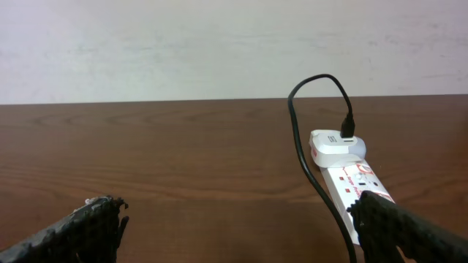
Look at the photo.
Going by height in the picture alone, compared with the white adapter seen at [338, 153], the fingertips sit lower.
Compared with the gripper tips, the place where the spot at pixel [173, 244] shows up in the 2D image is lower.
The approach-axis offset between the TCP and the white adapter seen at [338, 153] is 21.6 cm.
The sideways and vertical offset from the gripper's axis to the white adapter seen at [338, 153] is 14.8 cm right and 9.5 cm down.
